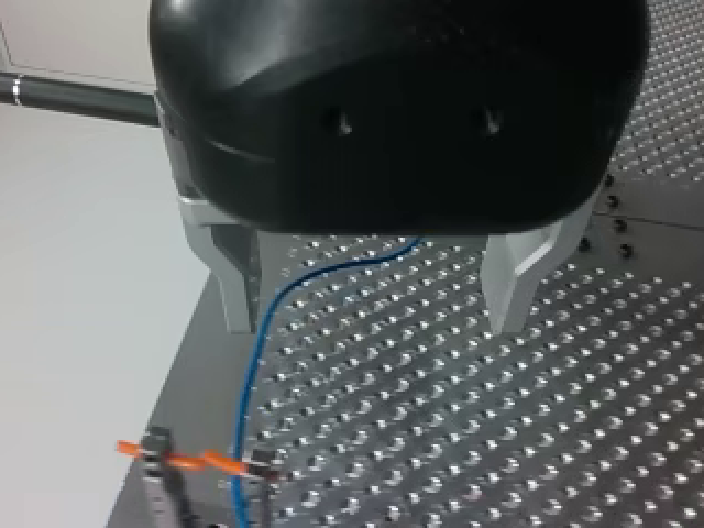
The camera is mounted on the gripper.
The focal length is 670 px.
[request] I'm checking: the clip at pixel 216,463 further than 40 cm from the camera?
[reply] Nope.
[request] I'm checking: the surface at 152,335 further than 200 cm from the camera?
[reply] Nope.
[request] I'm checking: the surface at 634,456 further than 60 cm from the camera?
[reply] Nope.
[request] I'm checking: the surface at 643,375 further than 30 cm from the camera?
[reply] Yep.
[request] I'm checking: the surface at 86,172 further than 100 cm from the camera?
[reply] Yep.
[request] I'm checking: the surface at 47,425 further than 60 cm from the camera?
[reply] Yep.
